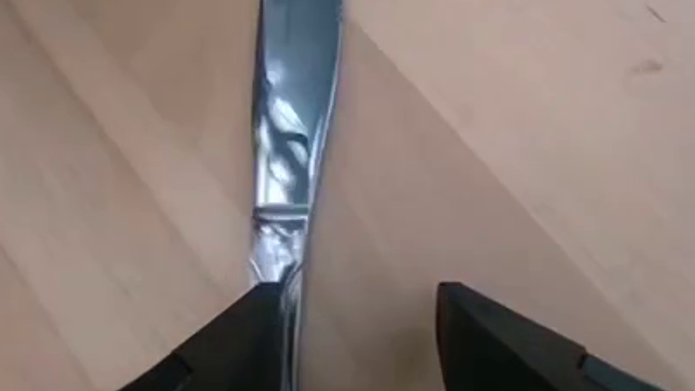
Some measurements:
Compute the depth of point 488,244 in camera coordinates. 0.113 meters from the camera.
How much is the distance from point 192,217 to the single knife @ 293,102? Close to 0.031 meters.
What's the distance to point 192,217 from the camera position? That's 0.114 meters.
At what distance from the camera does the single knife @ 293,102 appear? Estimated at 0.116 meters.
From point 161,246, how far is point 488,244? Around 0.066 meters, point to point.
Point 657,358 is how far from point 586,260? Roughly 0.022 meters.
